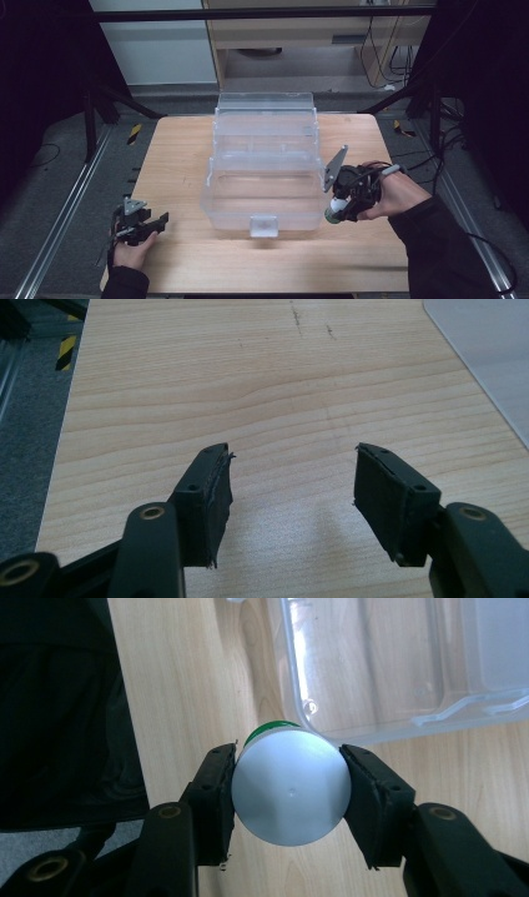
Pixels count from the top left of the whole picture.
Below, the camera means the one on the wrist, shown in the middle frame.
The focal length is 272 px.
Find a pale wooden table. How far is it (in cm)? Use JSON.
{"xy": [262, 380], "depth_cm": 16.7}
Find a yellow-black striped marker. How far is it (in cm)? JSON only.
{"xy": [66, 351], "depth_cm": 89.6}
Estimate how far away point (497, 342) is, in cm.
18.7
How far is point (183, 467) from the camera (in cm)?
13.7
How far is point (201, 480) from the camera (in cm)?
7.5
